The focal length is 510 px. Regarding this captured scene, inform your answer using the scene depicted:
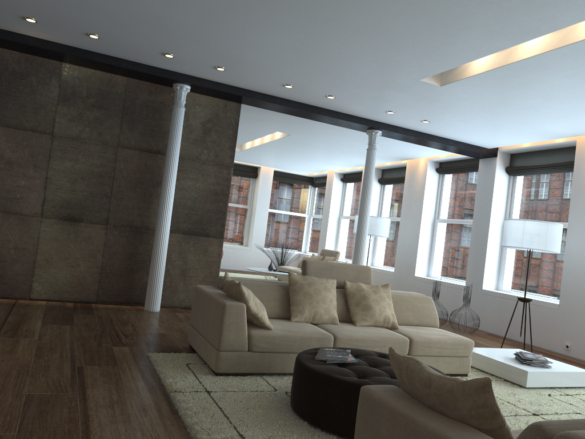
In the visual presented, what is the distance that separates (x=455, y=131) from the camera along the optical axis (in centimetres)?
751

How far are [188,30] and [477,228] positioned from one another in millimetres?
5972

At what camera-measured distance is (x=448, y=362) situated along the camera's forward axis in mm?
4783

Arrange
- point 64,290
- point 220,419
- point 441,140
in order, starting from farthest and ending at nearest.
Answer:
1. point 441,140
2. point 64,290
3. point 220,419

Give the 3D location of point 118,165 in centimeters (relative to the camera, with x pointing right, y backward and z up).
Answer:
(-221, -645, 69)

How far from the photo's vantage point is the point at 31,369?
356 centimetres

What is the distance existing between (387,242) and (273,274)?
402 cm

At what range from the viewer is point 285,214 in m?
15.1

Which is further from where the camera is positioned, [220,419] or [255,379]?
[255,379]

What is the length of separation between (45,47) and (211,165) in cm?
239

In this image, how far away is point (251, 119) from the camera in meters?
8.47

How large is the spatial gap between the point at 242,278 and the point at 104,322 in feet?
5.66

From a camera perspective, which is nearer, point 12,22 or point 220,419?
point 220,419

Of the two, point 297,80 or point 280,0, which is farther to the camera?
point 297,80

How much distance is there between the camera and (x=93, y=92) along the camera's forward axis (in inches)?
248

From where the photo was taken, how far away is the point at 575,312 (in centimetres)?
686

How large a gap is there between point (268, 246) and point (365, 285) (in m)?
9.93

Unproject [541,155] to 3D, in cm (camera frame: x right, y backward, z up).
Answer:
(394, -802, 101)

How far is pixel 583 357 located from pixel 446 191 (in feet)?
13.8

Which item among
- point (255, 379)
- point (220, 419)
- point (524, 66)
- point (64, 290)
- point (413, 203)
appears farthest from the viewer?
point (413, 203)

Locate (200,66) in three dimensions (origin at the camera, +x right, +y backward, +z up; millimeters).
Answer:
(-1085, -5957, 1797)

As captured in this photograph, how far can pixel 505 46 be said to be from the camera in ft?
14.2

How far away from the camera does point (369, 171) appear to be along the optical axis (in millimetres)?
7629
